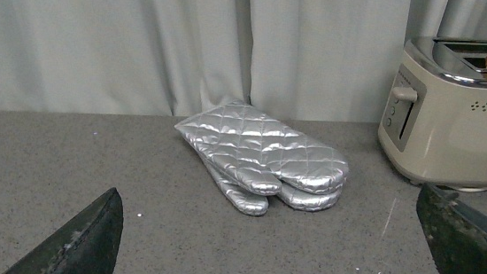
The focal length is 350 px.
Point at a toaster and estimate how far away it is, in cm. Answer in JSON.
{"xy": [448, 125], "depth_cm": 46.1}
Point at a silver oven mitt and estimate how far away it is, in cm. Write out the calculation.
Position in the image: (257, 156)
Opposite edges: (180, 123), (334, 203)
Size in pixels = √((334 − 180)² + (203 − 123)²) = 174 px
Physical size ≈ 27.8 cm
Depth = focal length × physical size ÷ size in pixels = 350 × 27.8 ÷ 174 = 55.9 cm
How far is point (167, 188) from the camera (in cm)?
51.6
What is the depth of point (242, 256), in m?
0.417
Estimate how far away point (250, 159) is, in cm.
52.3
